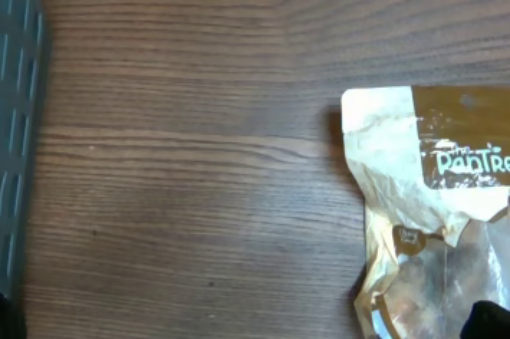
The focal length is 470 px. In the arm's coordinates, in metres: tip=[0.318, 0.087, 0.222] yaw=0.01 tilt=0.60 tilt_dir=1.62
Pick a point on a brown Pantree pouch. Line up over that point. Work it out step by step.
Brown Pantree pouch: pixel (456, 148)
Going straight down, the gripper lands at: (246, 254)
Offset right in the image ≈ 0.124 m
Offset up in the image ≈ 0.065 m
Image right, in the arm's axes = (cos(yaw), sin(yaw)) = (cos(0.01), sin(0.01)) = (1.000, 0.010)
Image up, in the arm's axes = (-sin(yaw), cos(yaw)) = (-0.010, 1.000)
Move = offset right * image right + offset up * image up = 0.124 * (1.000, 0.010) + 0.065 * (-0.010, 1.000) = (0.123, 0.066) m
Target = tip + move = (0.318, 0.087) + (0.123, 0.066) = (0.441, 0.153) m
Length of the move = sqrt(0.123^2 + 0.066^2) = 0.140 m
Lined up before the move (within 0.02 m)? 0.140 >= 0.02, so no
